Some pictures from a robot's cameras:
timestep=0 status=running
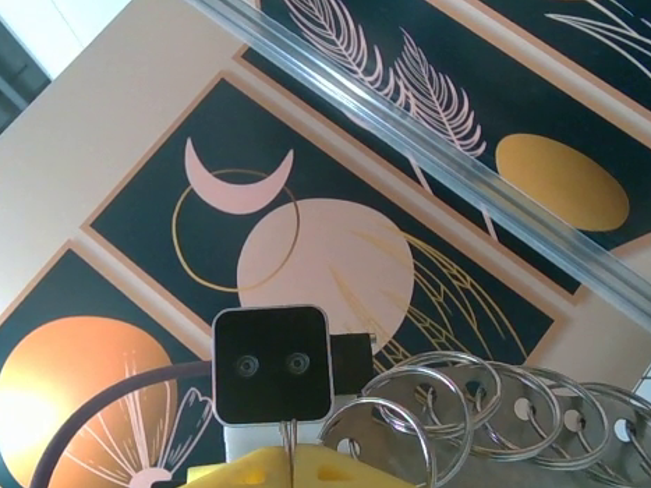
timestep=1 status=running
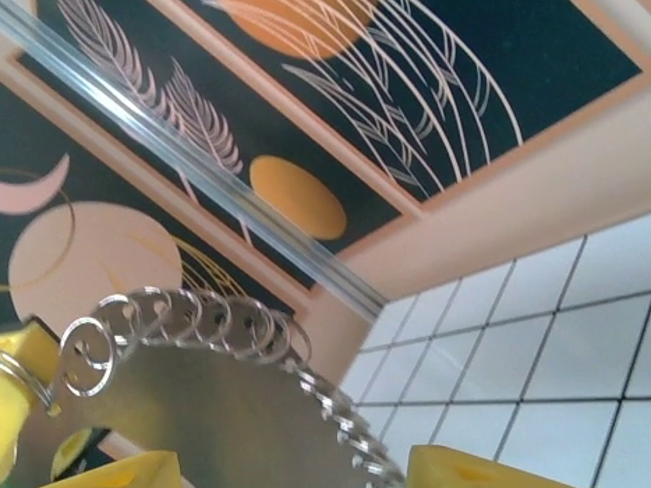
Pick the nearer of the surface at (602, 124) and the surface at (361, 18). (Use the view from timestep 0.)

surface at (602, 124)

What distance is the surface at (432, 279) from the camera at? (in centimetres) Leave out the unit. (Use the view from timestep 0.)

79.6

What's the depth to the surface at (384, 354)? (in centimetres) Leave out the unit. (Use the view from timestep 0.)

76.7

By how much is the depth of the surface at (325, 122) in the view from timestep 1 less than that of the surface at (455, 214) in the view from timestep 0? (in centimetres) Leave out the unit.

12.0

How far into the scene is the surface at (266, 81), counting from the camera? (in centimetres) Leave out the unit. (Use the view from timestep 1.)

69.6

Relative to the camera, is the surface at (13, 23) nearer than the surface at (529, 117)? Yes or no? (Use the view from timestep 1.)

no

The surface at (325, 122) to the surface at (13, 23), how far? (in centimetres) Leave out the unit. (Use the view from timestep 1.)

54.6

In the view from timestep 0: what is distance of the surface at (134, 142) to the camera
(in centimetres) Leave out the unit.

82.8

